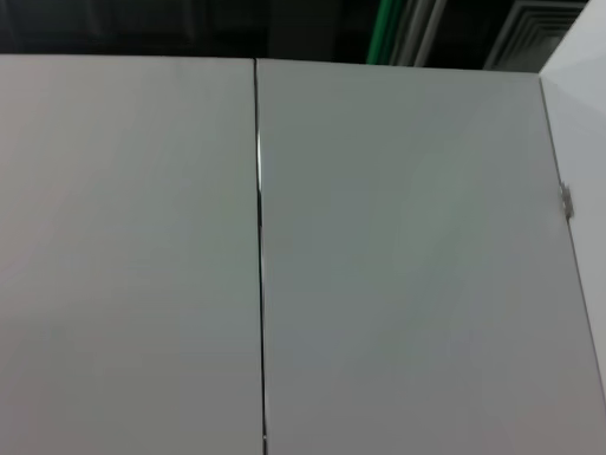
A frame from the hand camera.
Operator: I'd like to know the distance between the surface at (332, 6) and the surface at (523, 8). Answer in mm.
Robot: 854
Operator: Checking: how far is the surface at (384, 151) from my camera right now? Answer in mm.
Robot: 931
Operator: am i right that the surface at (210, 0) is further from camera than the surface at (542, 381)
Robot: yes
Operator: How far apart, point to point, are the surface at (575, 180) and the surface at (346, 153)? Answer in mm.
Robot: 301
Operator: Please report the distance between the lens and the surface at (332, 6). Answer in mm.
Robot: 3019
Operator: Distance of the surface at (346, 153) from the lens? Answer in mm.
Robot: 922
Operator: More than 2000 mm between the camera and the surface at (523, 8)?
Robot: yes
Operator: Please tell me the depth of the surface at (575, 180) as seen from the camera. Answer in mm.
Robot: 921
